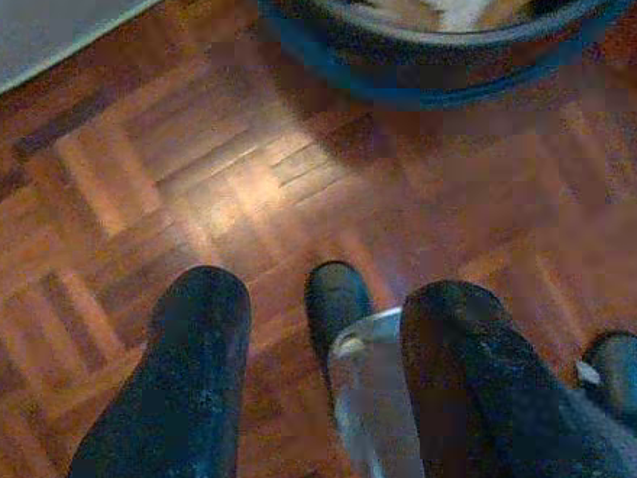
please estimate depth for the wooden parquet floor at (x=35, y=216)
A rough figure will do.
25 in

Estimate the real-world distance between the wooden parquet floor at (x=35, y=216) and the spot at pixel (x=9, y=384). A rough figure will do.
8 in

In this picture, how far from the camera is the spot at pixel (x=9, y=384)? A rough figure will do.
25 in

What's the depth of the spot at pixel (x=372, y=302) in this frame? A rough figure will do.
25 in

